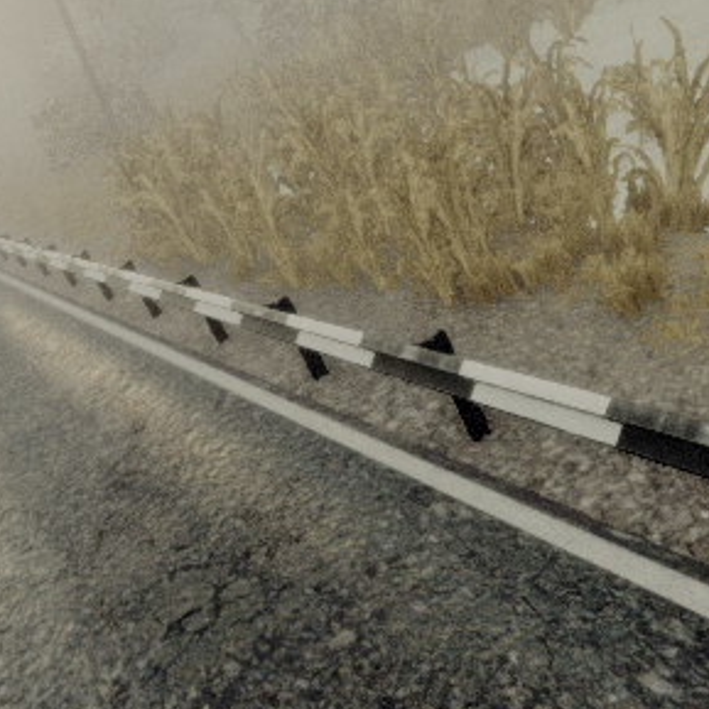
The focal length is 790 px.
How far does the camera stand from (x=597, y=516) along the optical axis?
15.4 ft

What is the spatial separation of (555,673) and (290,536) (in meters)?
2.00

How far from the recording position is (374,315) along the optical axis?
7928 millimetres

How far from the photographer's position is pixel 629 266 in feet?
20.2

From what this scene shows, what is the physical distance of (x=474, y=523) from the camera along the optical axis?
4817mm

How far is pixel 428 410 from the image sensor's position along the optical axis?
620 cm

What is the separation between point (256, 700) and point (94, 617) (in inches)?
64.4

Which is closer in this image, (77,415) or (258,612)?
(258,612)

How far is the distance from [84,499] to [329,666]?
10.9 feet

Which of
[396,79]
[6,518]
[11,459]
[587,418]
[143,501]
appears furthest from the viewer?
[396,79]

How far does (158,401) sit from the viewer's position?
25.8ft

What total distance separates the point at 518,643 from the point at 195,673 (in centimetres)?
184

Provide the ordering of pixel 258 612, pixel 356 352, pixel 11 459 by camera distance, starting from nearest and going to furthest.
pixel 258 612, pixel 356 352, pixel 11 459

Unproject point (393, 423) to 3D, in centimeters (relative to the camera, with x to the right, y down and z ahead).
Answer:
(27, 51, 620)

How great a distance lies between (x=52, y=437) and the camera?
8048 millimetres

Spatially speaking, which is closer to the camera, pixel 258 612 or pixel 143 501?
pixel 258 612

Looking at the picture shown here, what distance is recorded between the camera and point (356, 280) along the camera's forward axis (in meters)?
8.79

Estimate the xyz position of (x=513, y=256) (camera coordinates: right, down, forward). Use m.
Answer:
(1.42, -0.92, 7.36)

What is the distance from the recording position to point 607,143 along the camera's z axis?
7169 millimetres

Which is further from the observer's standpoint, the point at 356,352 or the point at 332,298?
the point at 332,298

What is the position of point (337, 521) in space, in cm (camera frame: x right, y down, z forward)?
(-14, 107, 526)

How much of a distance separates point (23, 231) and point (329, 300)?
15.4m

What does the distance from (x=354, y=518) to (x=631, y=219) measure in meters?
3.47
